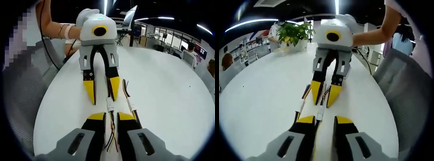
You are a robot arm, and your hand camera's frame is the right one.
Tell me if the potted plant at pixel <293, 32> is nearer to the camera than 80 centimeters. Answer yes or no.
yes

what is distance of the spot at pixel <276, 119> to the camera
10.6 centimeters

farther from camera: the spot at pixel <291, 77> than the spot at pixel <327, 71>? Answer yes or no.
no

Estimate the real-world distance between the spot at pixel <291, 77> and the potted plant at pixel <293, 32>.
48.4 centimeters

Of the spot at pixel <350, 77> and the spot at pixel <374, 93>, which sits deeper in the scene?
the spot at pixel <350, 77>

How far into the scene is the spot at pixel <306, 97>, counting from the camera?
16.2 centimeters

distance from camera to the spot at pixel <279, 58>?
45.3 centimeters

